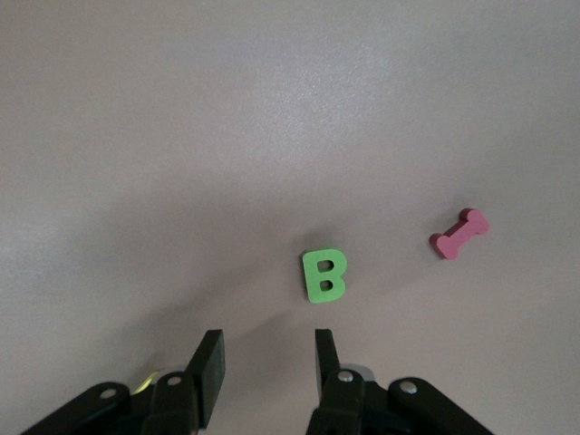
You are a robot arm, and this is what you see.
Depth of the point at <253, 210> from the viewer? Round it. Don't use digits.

Twenty centimetres.

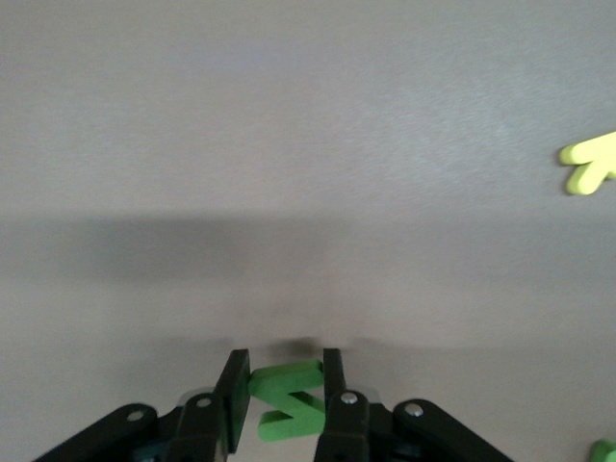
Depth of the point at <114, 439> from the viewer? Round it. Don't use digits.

Ten centimetres.

